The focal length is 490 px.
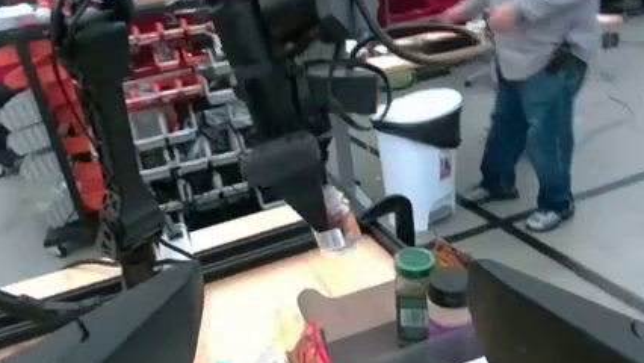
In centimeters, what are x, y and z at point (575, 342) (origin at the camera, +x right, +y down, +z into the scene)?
(3.7, 2.4, 7.4)

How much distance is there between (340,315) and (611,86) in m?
4.243

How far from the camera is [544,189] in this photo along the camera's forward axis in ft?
7.642

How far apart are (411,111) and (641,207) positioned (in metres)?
1.187

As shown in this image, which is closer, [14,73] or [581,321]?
[581,321]

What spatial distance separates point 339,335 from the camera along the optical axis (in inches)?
22.97

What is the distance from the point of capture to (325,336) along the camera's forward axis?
1.900 feet

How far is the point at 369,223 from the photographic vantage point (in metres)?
0.810

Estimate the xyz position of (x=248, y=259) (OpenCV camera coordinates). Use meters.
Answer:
(-0.117, 0.123, 0.762)

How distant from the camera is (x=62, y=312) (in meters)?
0.671

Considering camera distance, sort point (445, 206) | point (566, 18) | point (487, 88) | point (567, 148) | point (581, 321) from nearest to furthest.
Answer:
point (581, 321), point (566, 18), point (567, 148), point (445, 206), point (487, 88)

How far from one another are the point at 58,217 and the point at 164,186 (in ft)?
2.980

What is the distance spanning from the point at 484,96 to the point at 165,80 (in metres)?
2.897

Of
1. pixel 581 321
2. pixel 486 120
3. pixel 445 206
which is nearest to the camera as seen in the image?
pixel 581 321

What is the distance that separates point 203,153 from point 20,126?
107.7cm

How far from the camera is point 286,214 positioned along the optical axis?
898 mm

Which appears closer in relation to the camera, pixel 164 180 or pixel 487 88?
pixel 164 180

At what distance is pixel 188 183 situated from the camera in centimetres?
230.8

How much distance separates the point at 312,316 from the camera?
0.554 meters

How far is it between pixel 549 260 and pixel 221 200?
4.890 ft

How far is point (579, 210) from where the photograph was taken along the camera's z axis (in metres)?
2.437

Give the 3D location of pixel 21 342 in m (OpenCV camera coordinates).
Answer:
(-0.427, 0.229, 0.655)

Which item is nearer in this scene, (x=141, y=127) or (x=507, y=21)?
(x=507, y=21)
